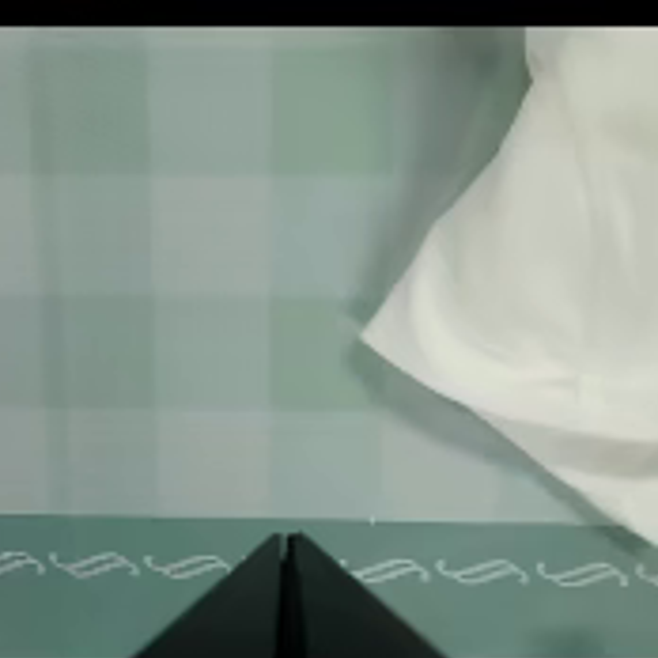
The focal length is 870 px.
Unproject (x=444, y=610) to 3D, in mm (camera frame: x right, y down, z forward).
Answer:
(44, 108, 328)

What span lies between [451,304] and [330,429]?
0.063 metres

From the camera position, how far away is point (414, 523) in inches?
12.75

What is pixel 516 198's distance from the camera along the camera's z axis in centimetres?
30.1

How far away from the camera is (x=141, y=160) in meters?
0.305

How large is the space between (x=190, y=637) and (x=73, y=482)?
20.0 cm

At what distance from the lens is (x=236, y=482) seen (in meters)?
0.320

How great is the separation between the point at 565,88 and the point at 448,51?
0.135ft

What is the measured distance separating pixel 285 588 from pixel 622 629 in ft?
0.708

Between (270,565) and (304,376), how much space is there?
0.493 feet

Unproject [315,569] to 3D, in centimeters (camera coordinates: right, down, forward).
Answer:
(-0.3, 4.8, 16.9)

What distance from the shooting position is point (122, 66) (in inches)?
11.88

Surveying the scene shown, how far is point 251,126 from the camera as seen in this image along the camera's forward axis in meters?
0.305

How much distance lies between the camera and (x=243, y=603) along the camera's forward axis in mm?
148

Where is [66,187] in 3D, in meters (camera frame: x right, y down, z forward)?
(-0.093, -0.050, 0.306)

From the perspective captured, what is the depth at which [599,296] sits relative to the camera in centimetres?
30.2

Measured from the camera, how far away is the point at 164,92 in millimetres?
303

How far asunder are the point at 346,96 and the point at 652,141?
0.102m
